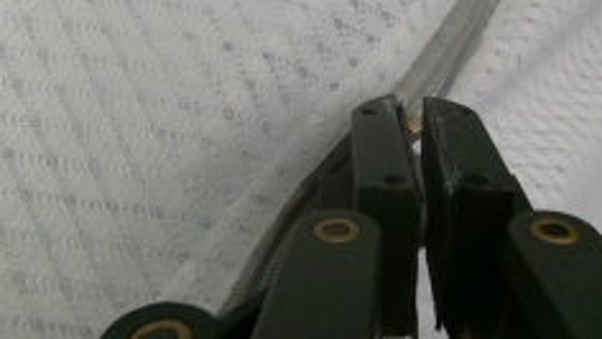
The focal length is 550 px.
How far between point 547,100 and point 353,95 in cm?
7.8

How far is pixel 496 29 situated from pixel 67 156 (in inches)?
5.02

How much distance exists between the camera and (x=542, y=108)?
17.2 centimetres

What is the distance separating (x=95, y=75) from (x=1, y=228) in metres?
0.034

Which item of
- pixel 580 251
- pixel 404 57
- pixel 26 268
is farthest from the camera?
pixel 404 57

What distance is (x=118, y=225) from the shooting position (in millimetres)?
115

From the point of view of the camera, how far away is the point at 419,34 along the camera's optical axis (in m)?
0.155

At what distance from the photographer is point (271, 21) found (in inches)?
5.30

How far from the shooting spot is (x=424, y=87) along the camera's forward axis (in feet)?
0.515

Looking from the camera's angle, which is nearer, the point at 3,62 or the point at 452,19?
the point at 3,62

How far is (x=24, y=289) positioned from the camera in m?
0.107

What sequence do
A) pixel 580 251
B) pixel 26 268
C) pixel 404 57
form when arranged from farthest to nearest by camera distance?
pixel 404 57 → pixel 26 268 → pixel 580 251

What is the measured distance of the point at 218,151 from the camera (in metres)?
0.126

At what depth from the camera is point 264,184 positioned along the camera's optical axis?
11.8 cm

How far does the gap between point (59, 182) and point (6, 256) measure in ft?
0.052

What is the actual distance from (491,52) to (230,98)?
0.278ft

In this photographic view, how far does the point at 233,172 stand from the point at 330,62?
3.6 centimetres

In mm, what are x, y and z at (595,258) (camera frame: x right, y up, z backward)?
(35, -11, -64)

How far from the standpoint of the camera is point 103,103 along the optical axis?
4.58 inches

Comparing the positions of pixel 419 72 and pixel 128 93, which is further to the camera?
pixel 419 72

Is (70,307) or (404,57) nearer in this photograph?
(70,307)

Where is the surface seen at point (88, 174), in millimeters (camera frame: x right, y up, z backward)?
(-42, -1, -114)

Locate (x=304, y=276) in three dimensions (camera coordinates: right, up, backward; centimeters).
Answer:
(0.1, -1.2, -6.6)
